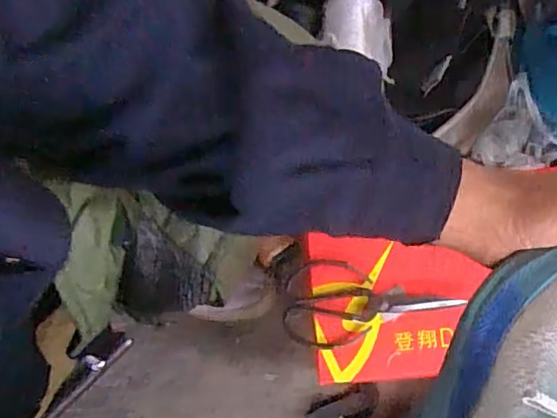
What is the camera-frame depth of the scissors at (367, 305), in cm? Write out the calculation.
Opposite edges: (307, 261), (455, 308)
Real size across the view: about 17.7 cm
Size in the image = sqrt((455 - 307)^2 + (308 - 261)^2) = 155 px
Focal length: about 560 px
Distance = focal length * real size / size in the image = 560 * 17.7 / 155 = 63.9 cm
